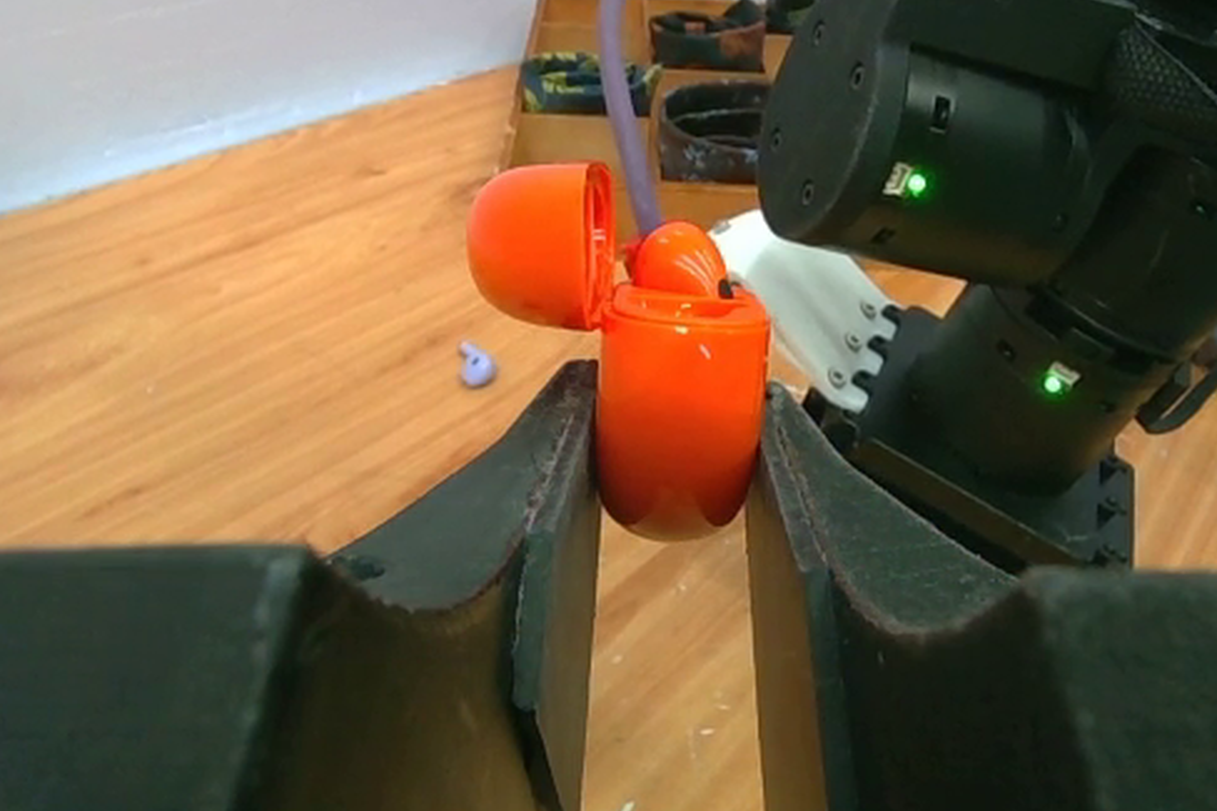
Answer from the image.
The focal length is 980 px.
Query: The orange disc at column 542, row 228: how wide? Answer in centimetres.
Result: about 1.7 centimetres
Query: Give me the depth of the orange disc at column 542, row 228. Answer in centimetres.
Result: about 11.2 centimetres
